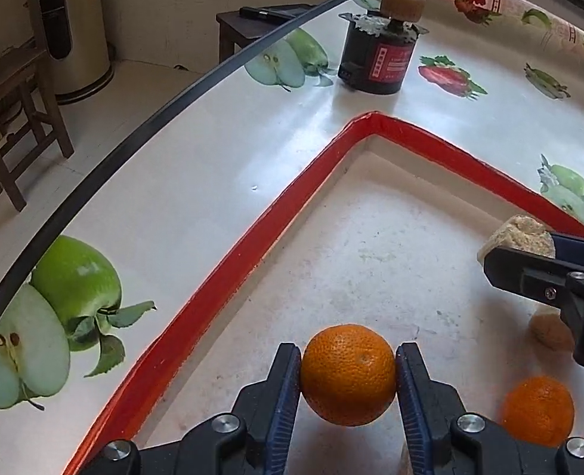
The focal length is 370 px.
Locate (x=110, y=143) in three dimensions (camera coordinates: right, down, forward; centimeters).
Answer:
(-75.4, -38.8, 135.1)

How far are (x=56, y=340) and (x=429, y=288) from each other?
18.2 centimetres

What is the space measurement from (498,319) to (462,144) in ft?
0.493

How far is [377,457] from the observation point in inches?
4.96

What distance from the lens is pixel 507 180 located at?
19.3cm

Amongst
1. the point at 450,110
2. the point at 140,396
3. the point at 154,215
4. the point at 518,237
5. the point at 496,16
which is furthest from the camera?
the point at 496,16

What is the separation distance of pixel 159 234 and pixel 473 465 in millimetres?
165

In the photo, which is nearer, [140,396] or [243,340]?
[140,396]

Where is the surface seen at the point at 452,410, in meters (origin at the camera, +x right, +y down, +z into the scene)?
(0.038, 0.043, 0.077)

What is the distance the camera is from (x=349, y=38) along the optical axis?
26.6 centimetres

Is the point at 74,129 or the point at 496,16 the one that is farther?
the point at 74,129

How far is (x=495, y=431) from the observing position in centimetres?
6.5

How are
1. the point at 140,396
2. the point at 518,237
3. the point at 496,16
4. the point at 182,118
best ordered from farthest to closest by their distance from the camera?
the point at 496,16, the point at 182,118, the point at 518,237, the point at 140,396

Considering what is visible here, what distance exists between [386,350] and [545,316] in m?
0.107

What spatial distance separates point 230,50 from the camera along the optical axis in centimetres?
106.9

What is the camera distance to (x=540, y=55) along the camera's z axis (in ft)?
1.383

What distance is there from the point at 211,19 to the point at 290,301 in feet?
5.355

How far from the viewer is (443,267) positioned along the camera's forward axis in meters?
0.184

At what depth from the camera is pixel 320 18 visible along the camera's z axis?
1.042ft

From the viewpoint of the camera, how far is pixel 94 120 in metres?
1.430

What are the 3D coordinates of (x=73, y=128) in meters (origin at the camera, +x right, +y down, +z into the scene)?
(-0.994, -0.490, 1.393)

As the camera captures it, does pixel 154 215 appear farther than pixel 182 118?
No

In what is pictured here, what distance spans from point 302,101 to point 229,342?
18.7cm
